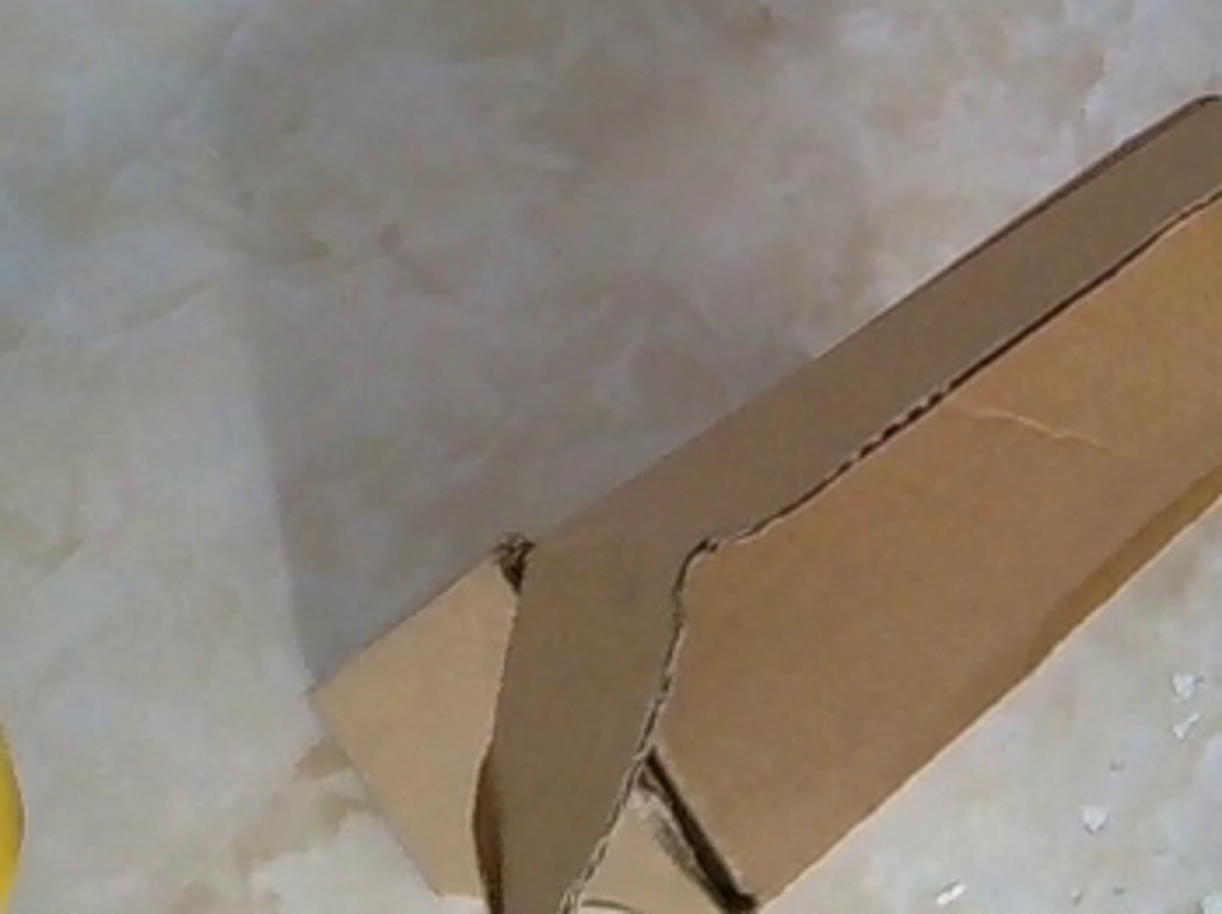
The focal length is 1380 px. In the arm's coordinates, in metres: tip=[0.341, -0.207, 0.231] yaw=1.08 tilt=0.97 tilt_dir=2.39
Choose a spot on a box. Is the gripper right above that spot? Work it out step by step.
Box: pixel (646, 663)
Where the gripper would land: (274, 902)
Gap right in the image: about 0.014 m
Gap up in the image: about 0.016 m
Image right, in the arm's axes = (cos(yaw), sin(yaw)) = (cos(1.08), sin(1.08)) = (0.471, 0.882)
Image up, in the arm's axes = (-sin(yaw), cos(yaw)) = (-0.882, 0.471)
Move = gap right * image right + gap up * image up = 0.014 * (0.471, 0.882) + 0.016 * (-0.882, 0.471) = (-0.008, 0.020) m
Goal = tip + move = (0.341, -0.207) + (-0.008, 0.020) = (0.333, -0.187) m
Distance to move = sqrt((-0.008)^2 + 0.020^2) = 0.022 m
Lined up (within 0.02 m)? 0.022 >= 0.02, so no
